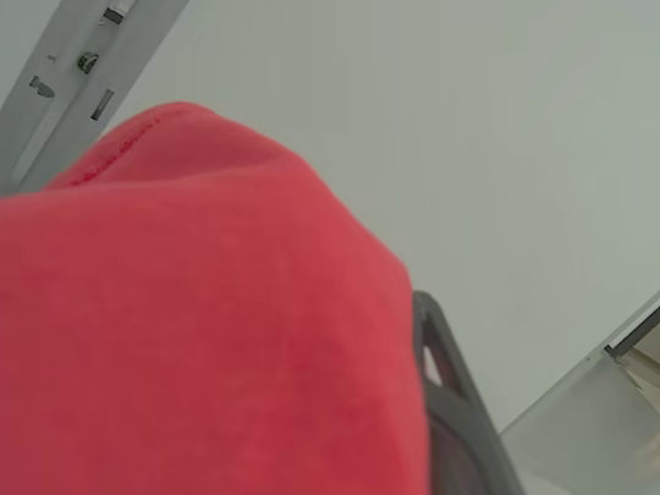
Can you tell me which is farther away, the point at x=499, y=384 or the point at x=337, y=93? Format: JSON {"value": "point at x=499, y=384"}
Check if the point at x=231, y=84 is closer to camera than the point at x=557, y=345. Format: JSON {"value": true}
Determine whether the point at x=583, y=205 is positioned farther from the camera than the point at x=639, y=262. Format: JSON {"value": false}
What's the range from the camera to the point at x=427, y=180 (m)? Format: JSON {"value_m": 0.771}
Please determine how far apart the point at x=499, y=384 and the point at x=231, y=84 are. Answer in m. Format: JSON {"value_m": 0.781}
